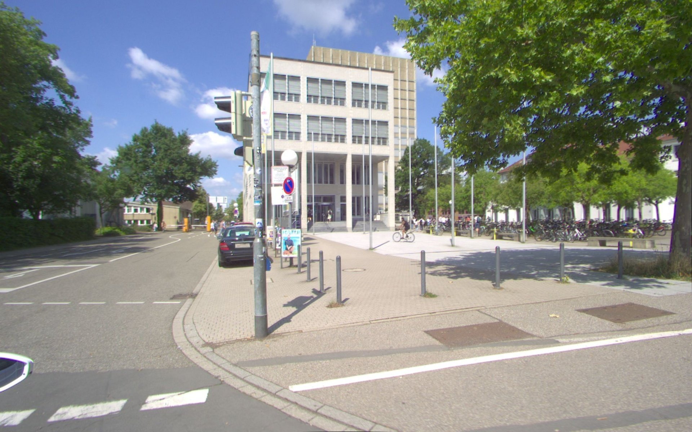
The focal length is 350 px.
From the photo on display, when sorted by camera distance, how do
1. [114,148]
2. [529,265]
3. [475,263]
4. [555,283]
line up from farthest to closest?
[114,148] → [475,263] → [529,265] → [555,283]

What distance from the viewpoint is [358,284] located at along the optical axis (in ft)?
27.4

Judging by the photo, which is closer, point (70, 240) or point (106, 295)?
point (106, 295)

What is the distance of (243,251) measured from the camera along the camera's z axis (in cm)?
1227

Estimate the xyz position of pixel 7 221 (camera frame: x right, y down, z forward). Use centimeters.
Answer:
(-2007, -9, 2097)

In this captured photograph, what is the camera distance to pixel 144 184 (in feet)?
190

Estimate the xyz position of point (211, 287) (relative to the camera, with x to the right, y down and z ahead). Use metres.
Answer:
(-3.35, 1.54, 8.78)

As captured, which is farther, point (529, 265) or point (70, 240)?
point (70, 240)

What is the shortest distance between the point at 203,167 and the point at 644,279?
64847mm

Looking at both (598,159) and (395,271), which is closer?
(395,271)

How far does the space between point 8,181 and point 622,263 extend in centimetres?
3193

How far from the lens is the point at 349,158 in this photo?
42083 mm

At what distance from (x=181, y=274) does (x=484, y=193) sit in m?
30.0

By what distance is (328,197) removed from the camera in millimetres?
52615

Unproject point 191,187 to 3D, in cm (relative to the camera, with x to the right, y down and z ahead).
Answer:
(-3166, -700, 7224)

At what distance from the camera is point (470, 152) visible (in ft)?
26.5

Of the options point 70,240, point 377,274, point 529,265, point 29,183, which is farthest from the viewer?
point 70,240

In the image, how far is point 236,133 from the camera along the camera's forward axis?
14.9ft

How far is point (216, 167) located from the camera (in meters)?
70.7

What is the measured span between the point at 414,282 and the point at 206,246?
1803 centimetres

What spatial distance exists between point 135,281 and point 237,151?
6838mm

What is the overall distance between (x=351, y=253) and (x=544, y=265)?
8783 mm

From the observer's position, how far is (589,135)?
9.81 meters
